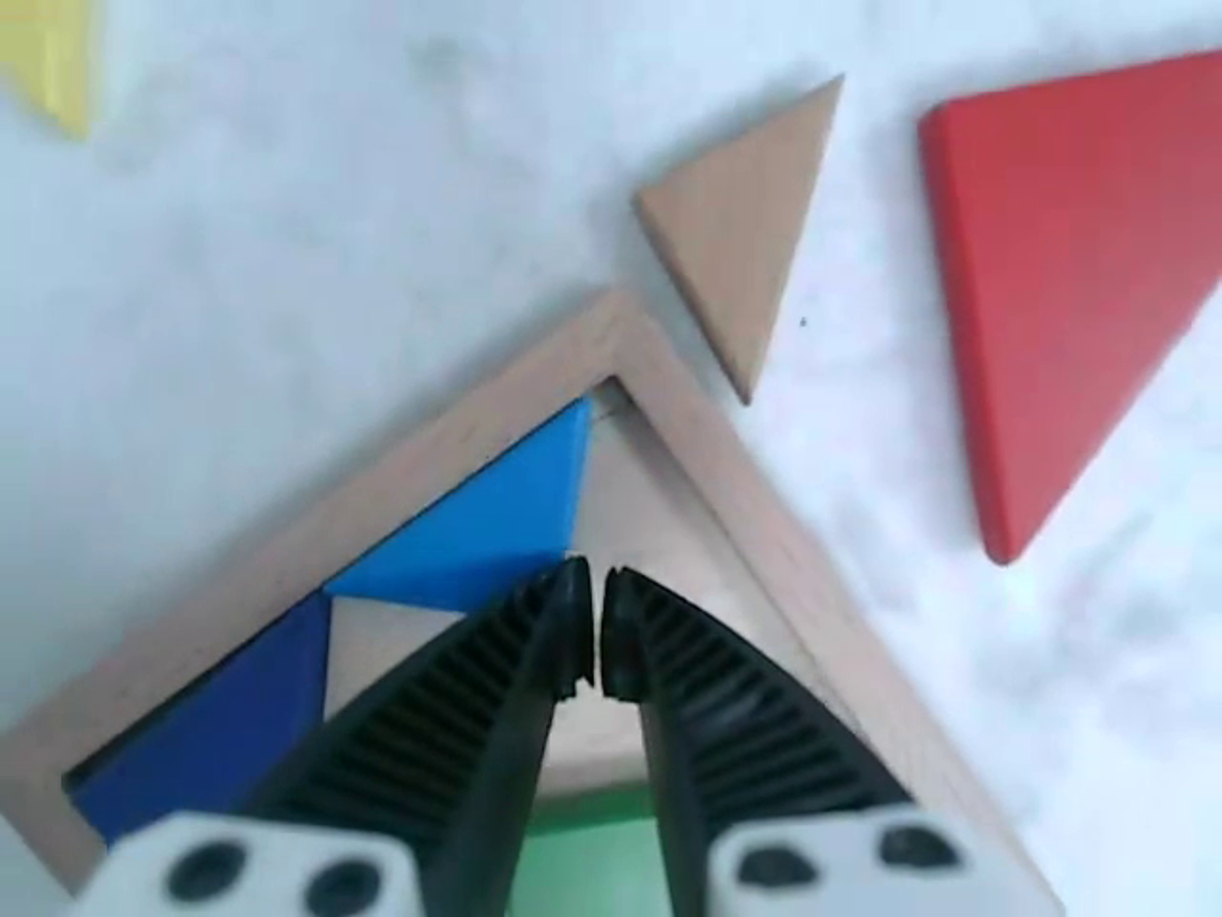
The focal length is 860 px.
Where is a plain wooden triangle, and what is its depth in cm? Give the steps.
Position in the image: (743, 214)
Edges: (635, 194), (798, 242)
Span in pixels = sqrt((798 - 635)**2 + (242 - 194)**2) = 170 px
Physical span ~ 2.4 cm
Distance = focal length * physical span / span in pixels = 860 * 2.4 / 170 = 12.1 cm
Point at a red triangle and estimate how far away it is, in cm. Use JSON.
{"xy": [1070, 268], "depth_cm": 12.4}
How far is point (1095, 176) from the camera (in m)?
0.123
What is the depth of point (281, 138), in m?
0.118
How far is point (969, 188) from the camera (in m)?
0.122
